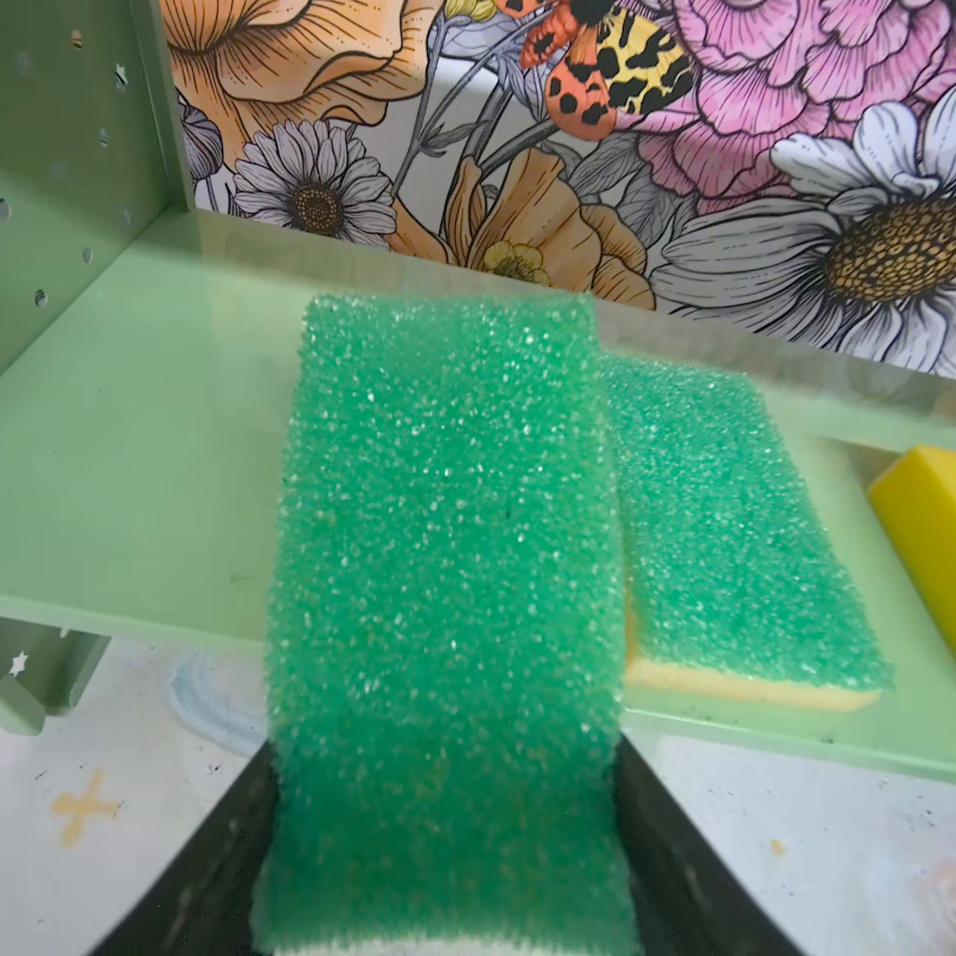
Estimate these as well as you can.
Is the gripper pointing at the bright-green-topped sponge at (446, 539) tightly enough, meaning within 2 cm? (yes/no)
no
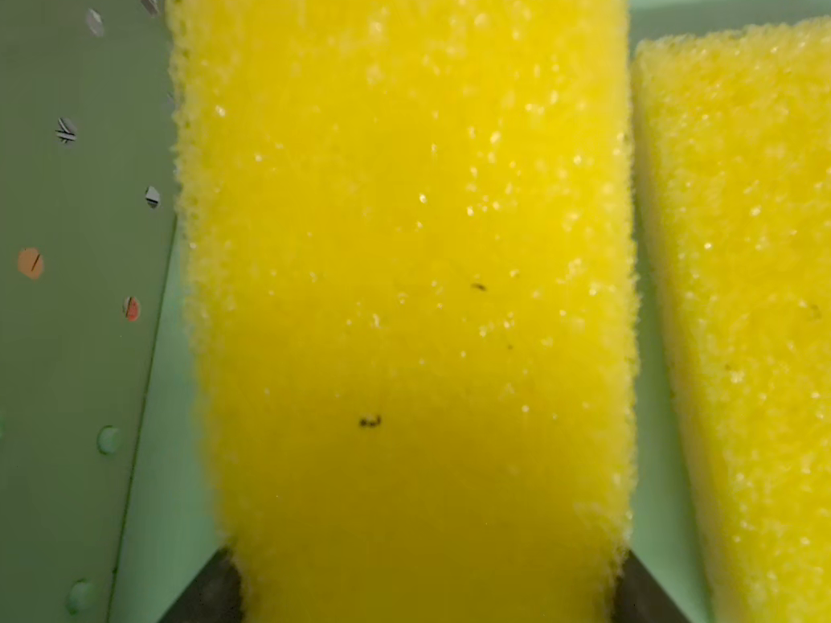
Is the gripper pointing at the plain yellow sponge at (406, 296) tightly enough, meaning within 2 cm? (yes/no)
no
